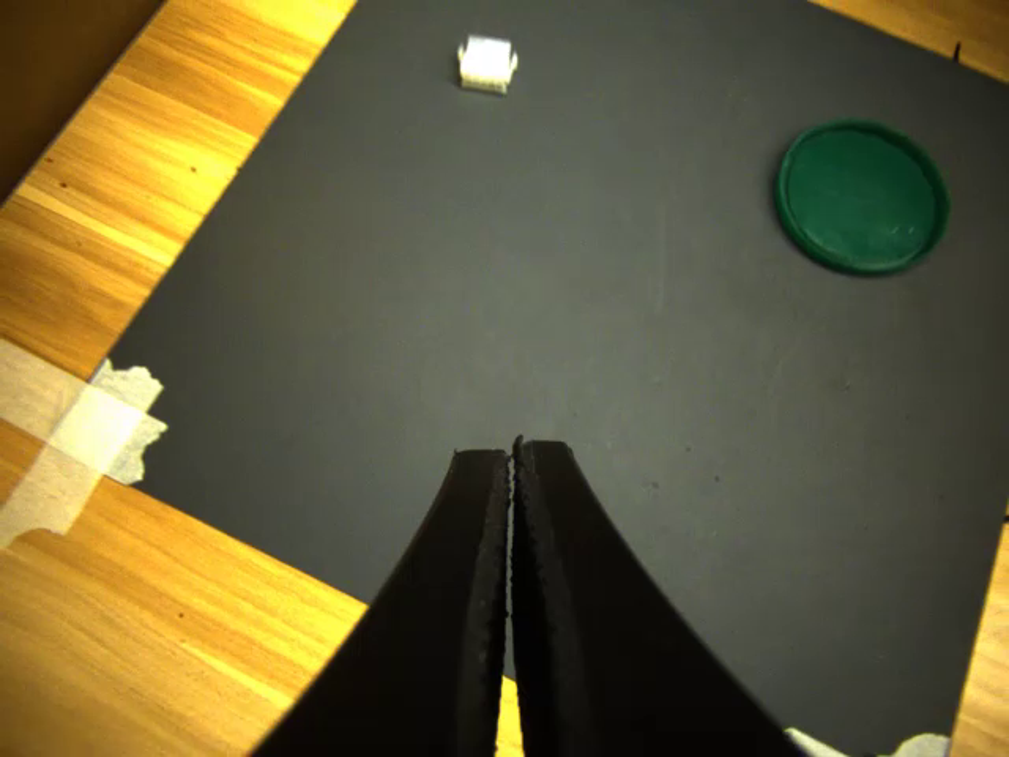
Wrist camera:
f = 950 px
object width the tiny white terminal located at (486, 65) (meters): 0.025
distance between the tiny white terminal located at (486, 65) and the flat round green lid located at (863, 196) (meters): 0.165
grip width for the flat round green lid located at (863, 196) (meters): 0.070
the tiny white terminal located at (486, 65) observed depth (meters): 0.405
